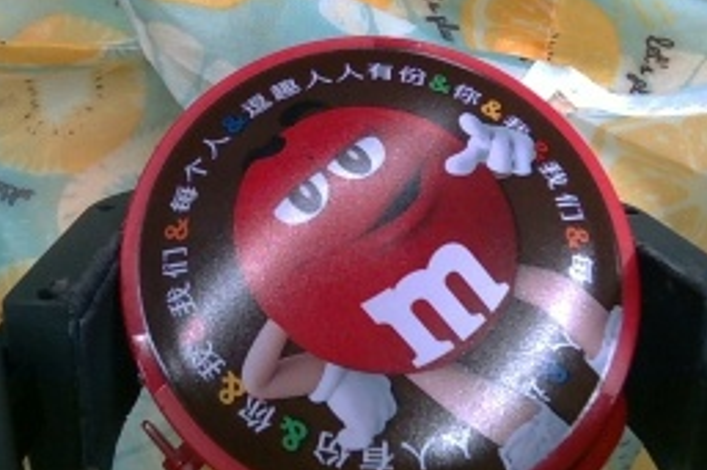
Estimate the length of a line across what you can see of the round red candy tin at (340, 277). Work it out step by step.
True size ≈ 5.9 cm
Endpoints: (122, 277), (634, 277)
Size in the image = 634 - 122 = 512 px
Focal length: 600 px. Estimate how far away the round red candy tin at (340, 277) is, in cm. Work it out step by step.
Depth = focal length * true size / size in the image = 600 * 5.9 / 512 = 6.9 cm
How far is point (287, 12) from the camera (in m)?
0.115
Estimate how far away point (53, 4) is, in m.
0.169
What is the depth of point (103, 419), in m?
0.074
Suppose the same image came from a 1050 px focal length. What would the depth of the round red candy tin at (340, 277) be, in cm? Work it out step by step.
Depth = focal length * true size / size in the image = 1050 * 5.9 / 512 = 12.1 cm
